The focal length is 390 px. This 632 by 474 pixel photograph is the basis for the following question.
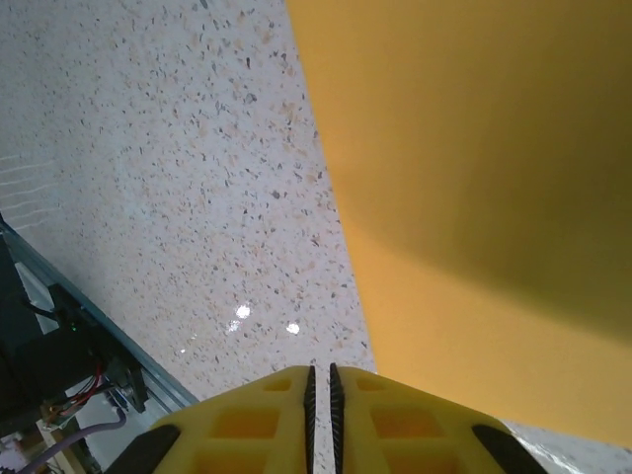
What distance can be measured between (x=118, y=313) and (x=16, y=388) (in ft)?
0.380

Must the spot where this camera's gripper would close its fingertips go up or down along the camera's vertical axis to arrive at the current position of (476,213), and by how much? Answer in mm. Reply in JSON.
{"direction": "up", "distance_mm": 42}

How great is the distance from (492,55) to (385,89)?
0.029 meters

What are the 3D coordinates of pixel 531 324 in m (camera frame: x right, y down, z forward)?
(0.058, 0.022, 0.103)

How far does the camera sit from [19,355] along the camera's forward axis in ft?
1.199

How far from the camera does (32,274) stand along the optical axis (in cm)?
55.9

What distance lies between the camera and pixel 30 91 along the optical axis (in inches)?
11.50

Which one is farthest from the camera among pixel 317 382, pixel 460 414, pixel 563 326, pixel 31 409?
pixel 31 409

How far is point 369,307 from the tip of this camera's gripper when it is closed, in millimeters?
52

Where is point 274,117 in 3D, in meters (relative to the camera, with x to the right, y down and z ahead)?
(-0.015, -0.044, 0.138)

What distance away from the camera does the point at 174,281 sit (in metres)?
0.244

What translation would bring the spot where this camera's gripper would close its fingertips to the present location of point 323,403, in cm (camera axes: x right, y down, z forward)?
(0.1, 4.2, 8.9)

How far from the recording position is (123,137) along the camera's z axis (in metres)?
0.219

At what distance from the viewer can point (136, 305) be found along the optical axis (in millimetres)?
306

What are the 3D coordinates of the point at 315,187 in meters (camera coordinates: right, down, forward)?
(-0.001, -0.019, 0.137)

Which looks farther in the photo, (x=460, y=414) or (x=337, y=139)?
(x=337, y=139)

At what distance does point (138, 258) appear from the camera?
0.880ft

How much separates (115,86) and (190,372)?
0.642 feet

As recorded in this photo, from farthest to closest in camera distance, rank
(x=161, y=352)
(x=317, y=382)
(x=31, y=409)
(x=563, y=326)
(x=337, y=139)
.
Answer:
1. (x=31, y=409)
2. (x=161, y=352)
3. (x=317, y=382)
4. (x=337, y=139)
5. (x=563, y=326)

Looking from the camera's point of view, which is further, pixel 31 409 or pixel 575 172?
pixel 31 409

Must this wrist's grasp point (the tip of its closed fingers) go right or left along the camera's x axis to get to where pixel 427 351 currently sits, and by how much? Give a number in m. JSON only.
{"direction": "right", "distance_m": 0.036}

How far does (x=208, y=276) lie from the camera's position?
21.1 centimetres

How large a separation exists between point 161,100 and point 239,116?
56mm

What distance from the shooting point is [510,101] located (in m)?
0.088

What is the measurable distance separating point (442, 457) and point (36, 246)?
1.842 feet

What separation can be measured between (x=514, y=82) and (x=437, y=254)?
0.049 metres

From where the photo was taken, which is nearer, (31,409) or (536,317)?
(536,317)
